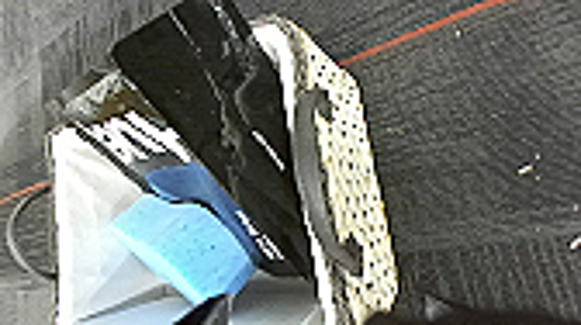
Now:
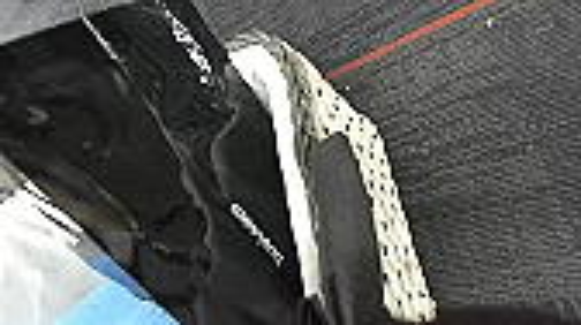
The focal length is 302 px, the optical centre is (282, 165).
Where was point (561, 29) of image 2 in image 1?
[509, 43]
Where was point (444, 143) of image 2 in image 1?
[414, 126]
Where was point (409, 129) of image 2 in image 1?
[389, 114]
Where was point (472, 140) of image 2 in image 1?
[435, 124]
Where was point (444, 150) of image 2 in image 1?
[414, 131]
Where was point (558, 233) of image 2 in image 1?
[489, 196]
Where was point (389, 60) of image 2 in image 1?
[378, 58]
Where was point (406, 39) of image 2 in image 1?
[393, 42]
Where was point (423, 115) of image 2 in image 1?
[401, 104]
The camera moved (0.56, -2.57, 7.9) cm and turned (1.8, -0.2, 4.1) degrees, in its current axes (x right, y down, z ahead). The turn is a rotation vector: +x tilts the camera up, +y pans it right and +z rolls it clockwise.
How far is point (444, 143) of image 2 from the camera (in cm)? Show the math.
Same point in image 1: (414, 126)
Lens distortion: small
Without the rotation = (414, 126) rotated by (-1.8, 0.2, -4.1) degrees = (412, 126)
Shift in x = 412 - 444 = -32 px
Pixels from centre = 412 - 282 = 130 px
Depth = (focal length · move right - pixels from centre · move ahead) / shift = (302 · 0.56 - 130 · 7.9) / (-32) = (169.12 - 1027) / (-32) = -857.88 / (-32) = 26.8 cm
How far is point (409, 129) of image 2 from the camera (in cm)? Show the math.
Same point in image 1: (389, 114)
Lens distortion: small
Without the rotation = (389, 114) rotated by (-1.8, 0.2, -4.1) degrees = (386, 116)
Shift in x = 386 - 409 = -23 px
Pixels from centre = 386 - 282 = 104 px
Depth = (focal length · move right - pixels from centre · move ahead) / shift = (302 · 0.56 - 104 · 7.9) / (-23) = (169.12 - 821.6) / (-23) = -652.48 / (-23) = 28.4 cm
